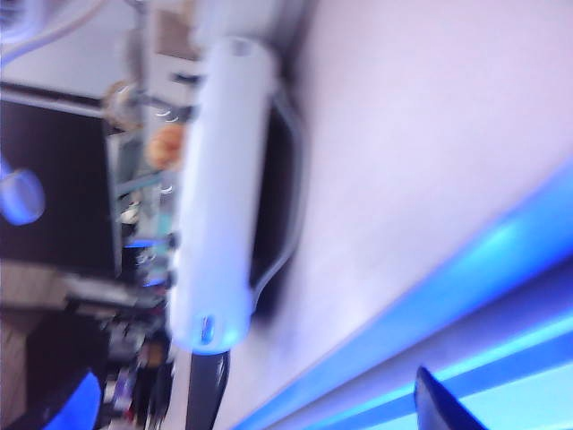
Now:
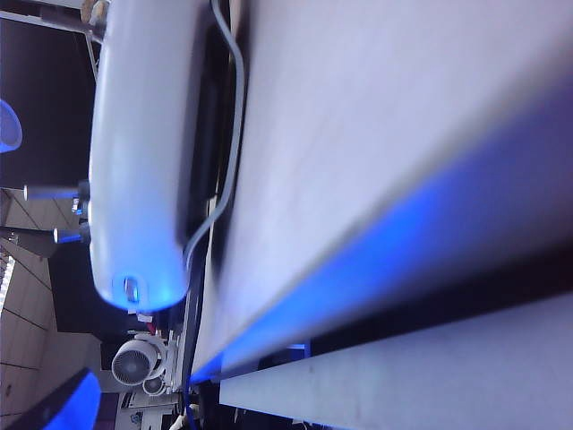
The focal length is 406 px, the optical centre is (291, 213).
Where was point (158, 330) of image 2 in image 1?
[133, 421]
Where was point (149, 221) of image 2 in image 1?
[229, 266]
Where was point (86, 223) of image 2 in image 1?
[172, 270]
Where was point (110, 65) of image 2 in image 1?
[204, 141]
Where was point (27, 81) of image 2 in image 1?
[40, 161]
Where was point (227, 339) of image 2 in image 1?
[313, 360]
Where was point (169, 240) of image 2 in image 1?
[243, 283]
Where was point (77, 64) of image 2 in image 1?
[92, 146]
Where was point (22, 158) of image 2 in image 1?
[21, 234]
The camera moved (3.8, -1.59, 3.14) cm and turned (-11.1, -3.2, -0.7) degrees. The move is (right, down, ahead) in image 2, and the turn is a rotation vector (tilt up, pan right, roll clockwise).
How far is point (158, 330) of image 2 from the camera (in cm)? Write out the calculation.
Match in image 1: (133, 421)
Lens distortion: small
With the camera's turn undone = (133, 421) rotated by (11.1, 3.2, 0.7) degrees = (167, 325)
Shift in x = 167 − 158 = 9 px, too small to triangulate
Depth by eye ≈ 200.3 cm
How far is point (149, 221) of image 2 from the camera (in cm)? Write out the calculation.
Match in image 1: (229, 266)
Lens distortion: small
With the camera's turn undone = (229, 266) rotated by (11.1, 3.2, 0.7) degrees = (252, 186)
Shift in x = 252 − 149 = 103 px
Pixels from centre = 252 − 291 = -39 px
Depth = (focal length × move right − pixels from centre × move ahead) ÷ shift = (406 × 3.8 − (-39) × 3.14) ÷ 103 = (1542.8 − (-122.46)) ÷ 103 = 1665.26 ÷ 103 = 16.2 cm
